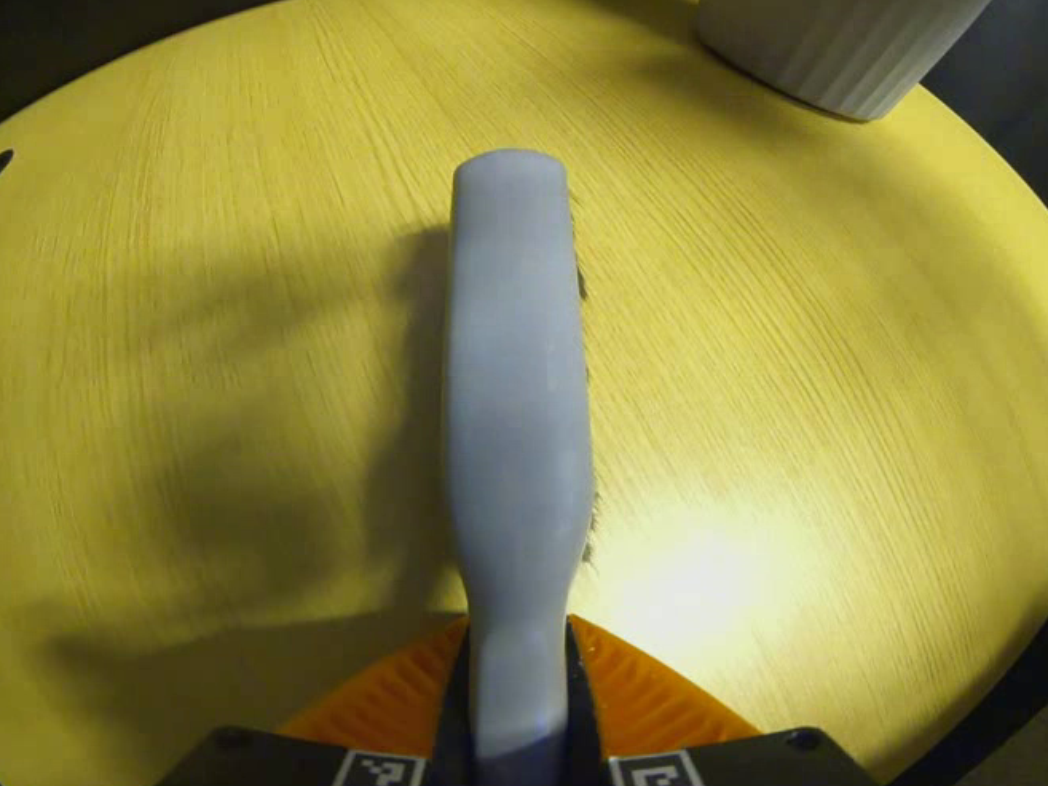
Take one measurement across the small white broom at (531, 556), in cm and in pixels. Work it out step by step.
Physical size ~ 2.8 cm
Edge pixels: (459, 559), (582, 554)
Size in the image = sqrt((582 - 459)**2 + (559 - 554)**2) = 123 px
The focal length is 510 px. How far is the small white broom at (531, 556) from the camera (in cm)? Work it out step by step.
Distance = focal length * physical size / size in the image = 510 * 2.8 / 123 = 11.6 cm
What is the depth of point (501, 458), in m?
0.114
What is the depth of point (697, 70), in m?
0.248
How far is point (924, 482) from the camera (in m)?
0.164
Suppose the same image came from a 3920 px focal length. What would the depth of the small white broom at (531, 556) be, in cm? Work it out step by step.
Distance = focal length * physical size / size in the image = 3920 * 2.8 / 123 = 89.2 cm
